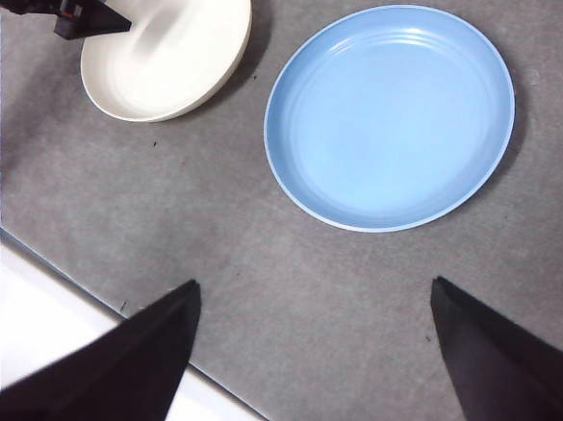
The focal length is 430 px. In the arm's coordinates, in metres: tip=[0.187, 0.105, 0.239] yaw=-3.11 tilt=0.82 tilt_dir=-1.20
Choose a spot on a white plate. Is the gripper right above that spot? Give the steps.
White plate: at (168, 40)
Spot straight below the gripper: (417, 338)
Gap right in the picture ≈ -0.236 m
Gap up in the picture ≈ 0.309 m
Picture right, in the arm's axes = (cos(yaw), sin(yaw)) = (cos(-3.11), sin(-3.11)) = (-1.000, -0.032)
Picture up, in the arm's axes = (-sin(yaw), cos(yaw)) = (0.032, -1.000)
Move = gap right * picture right + gap up * picture up = -0.236 * (-1.000, -0.032) + 0.309 * (0.032, -1.000) = (0.246, -0.301) m
Target = tip + move = (0.187, 0.105) + (0.246, -0.301) = (0.433, -0.196) m
Distance to move = sqrt(0.246^2 + (-0.301)^2) = 0.389 m
Lined up (within 0.02 m)? 0.389 >= 0.02, so no
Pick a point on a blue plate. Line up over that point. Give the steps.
Blue plate: at (390, 114)
Spot straight below the gripper: (417, 338)
Gap right in the picture ≈ -0.006 m
Gap up in the picture ≈ 0.181 m
Picture right, in the arm's axes = (cos(yaw), sin(yaw)) = (cos(-3.11), sin(-3.11)) = (-1.000, -0.032)
Picture up, in the arm's axes = (-sin(yaw), cos(yaw)) = (0.032, -1.000)
Move = gap right * picture right + gap up * picture up = -0.006 * (-1.000, -0.032) + 0.181 * (0.032, -1.000) = (0.012, -0.181) m
Target = tip + move = (0.187, 0.105) + (0.012, -0.181) = (0.199, -0.076) m
Distance to move = sqrt(0.012^2 + (-0.181)^2) = 0.181 m
Lined up to begin with (within 0.02 m)? 0.181 >= 0.02, so no
